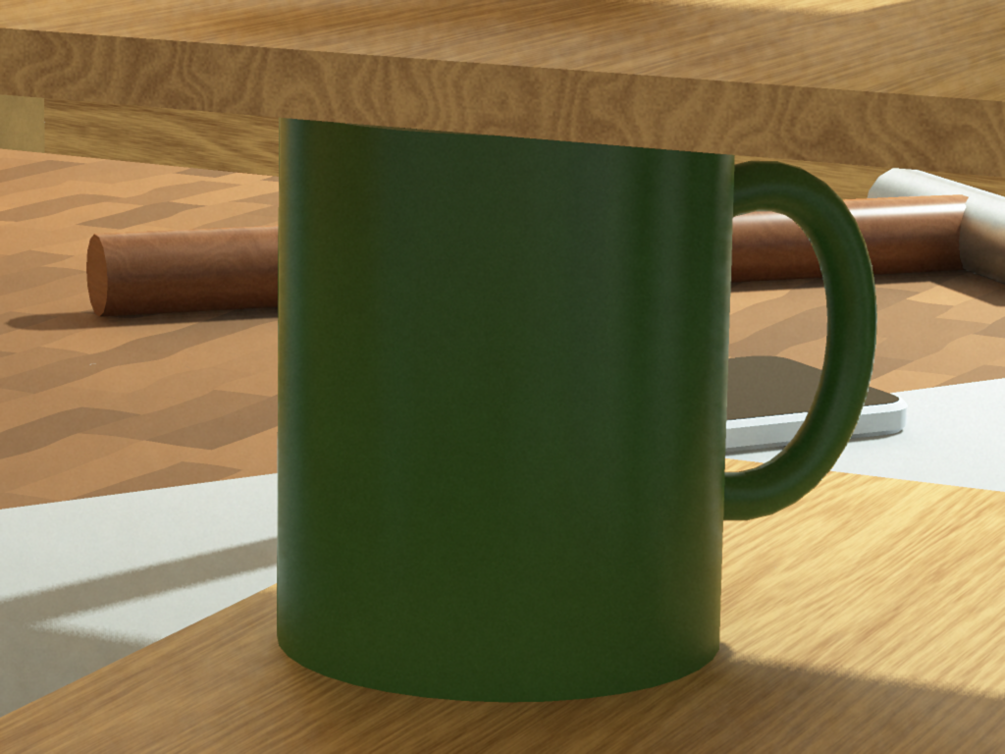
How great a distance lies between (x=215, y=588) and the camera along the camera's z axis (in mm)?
762

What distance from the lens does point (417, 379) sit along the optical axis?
2.101 ft

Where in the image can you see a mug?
(526,404)

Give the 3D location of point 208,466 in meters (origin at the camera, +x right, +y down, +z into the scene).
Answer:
(-0.073, 0.022, 0.883)

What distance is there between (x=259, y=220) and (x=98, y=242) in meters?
0.192

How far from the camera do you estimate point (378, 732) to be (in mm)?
631

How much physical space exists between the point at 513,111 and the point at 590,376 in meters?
0.131

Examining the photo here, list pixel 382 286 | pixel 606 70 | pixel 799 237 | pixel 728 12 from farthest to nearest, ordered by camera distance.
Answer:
pixel 799 237
pixel 382 286
pixel 728 12
pixel 606 70

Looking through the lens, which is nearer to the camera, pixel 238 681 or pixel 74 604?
pixel 238 681

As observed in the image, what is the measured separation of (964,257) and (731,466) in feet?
1.113

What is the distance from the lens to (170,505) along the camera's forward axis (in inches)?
32.82

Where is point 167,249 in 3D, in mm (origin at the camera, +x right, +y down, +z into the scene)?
(-101, -38, 1062)

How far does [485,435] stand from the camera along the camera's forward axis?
0.640 metres

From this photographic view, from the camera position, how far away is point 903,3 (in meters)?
0.611

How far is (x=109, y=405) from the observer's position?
95.0cm

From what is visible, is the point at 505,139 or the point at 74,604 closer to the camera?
the point at 505,139

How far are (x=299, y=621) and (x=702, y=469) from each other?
8.1 centimetres

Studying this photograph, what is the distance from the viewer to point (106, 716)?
2.092ft
